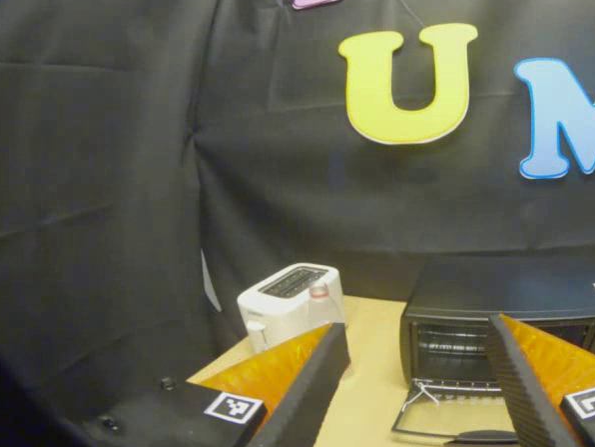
Q1. At what distance from the camera does the point at x=321, y=402 appear, in cm?
A1. 11.0

Q2. I'd like the distance from the camera to the white toaster at x=291, y=300. Use cm.
A2. 59.4

Q3. Which is the more faraway one, the point at x=510, y=374 or the point at x=480, y=241?
A3. point at x=480, y=241

